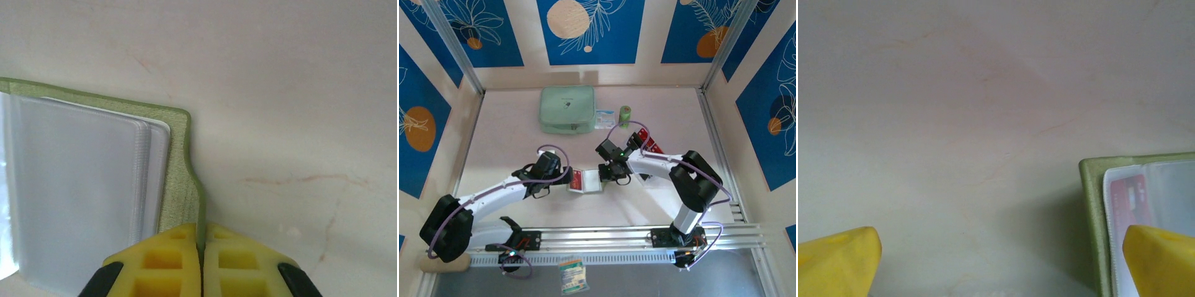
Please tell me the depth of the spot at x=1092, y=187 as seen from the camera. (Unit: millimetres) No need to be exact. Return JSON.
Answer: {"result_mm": 108}
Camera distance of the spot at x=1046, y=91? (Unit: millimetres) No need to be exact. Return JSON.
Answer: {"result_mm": 152}
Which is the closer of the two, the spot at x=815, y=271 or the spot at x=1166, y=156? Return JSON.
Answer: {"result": "spot at x=815, y=271"}
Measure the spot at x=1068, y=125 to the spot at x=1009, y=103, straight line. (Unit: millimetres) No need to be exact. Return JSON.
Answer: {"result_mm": 40}
